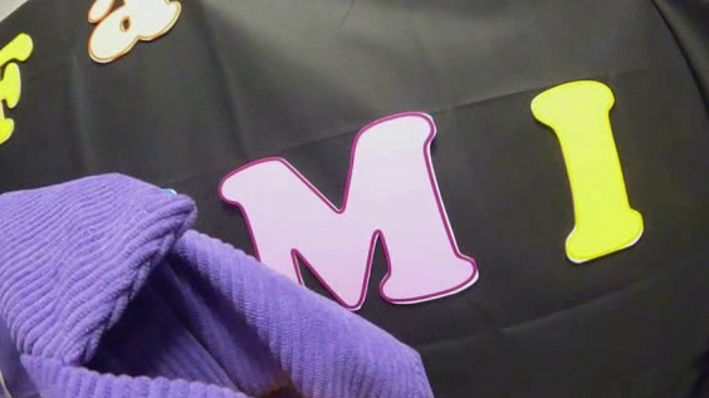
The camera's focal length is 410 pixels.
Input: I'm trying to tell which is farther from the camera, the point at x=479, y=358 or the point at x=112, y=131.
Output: The point at x=112, y=131
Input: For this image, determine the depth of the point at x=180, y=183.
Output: Roughly 0.580m
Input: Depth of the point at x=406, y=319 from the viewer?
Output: Roughly 0.525m
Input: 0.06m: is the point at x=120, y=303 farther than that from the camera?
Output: Yep
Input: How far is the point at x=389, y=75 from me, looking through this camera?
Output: Roughly 0.557m
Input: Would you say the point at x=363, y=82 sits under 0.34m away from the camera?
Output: Nope
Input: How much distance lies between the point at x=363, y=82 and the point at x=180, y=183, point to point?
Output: Roughly 0.330m
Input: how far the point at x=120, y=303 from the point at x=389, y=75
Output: Roughly 0.544m
